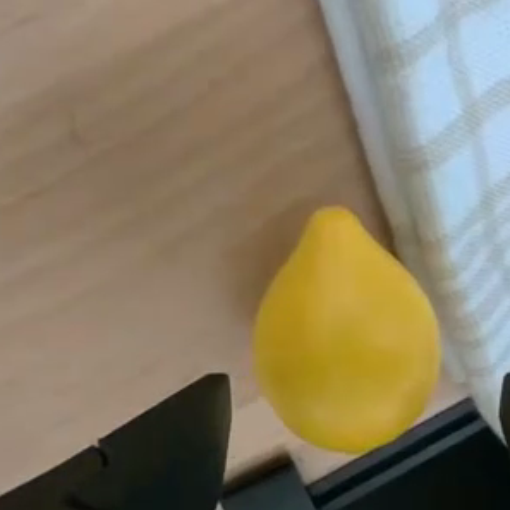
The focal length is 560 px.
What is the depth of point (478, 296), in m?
0.136
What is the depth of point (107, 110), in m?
0.106
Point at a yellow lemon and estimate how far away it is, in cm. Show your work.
Location: (346, 337)
Opposite edges: (277, 276), (414, 418)
Size in pixels = √((414 − 277)² + (418 − 276)²) = 197 px
Physical size ≈ 4.1 cm
Depth = focal length × physical size ÷ size in pixels = 560 × 4.1 ÷ 197 = 11.7 cm
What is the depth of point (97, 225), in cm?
11.6
